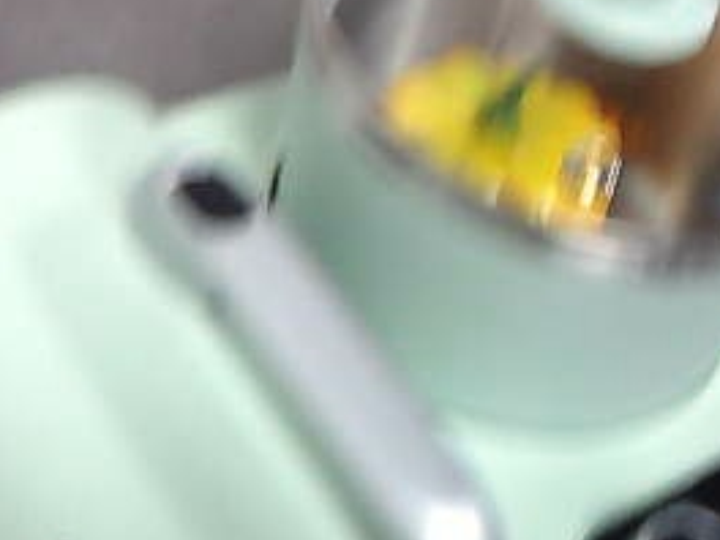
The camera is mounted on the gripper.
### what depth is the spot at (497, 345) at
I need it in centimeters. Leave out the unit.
32.7

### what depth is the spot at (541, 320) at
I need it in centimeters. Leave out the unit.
31.4

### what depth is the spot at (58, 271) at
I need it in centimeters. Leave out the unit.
32.3

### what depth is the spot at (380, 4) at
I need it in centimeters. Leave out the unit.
35.7

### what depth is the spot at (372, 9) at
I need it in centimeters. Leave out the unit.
35.5

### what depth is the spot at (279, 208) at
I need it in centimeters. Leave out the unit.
37.7

